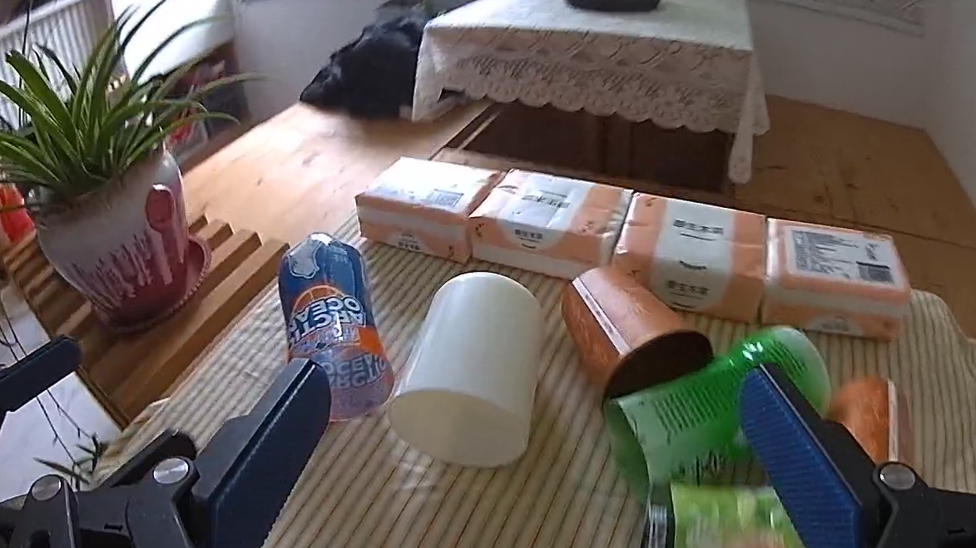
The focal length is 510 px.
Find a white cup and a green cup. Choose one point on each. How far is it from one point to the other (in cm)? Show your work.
White cup: at (463, 402), depth ~ 23.1 cm
Green cup: at (680, 428), depth ~ 22.3 cm
Difference across the image ~ 10.4 cm
Depth difference = 23.1 - 22.3 = 0.8 cm
Straight-line distance = sqrt(difference across the image**2 + depth difference**2) = sqrt(10.4**2 + 0.8**2) = 10.4 cm
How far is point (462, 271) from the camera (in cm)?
40.8
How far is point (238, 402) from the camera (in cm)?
29.4
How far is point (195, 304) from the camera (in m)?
0.406
